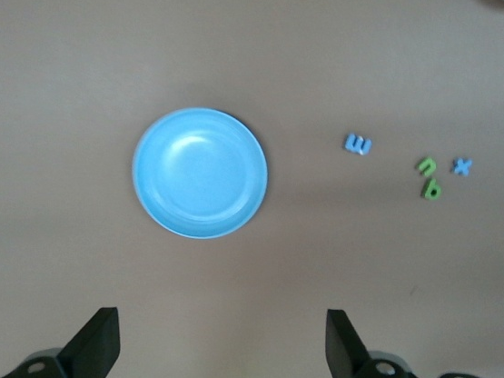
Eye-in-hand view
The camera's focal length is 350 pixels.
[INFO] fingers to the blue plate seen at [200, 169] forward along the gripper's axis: 0.391m
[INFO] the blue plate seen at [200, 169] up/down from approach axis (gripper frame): Up 0.070m
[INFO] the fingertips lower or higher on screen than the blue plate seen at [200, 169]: Lower
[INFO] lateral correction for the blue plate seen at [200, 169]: Left
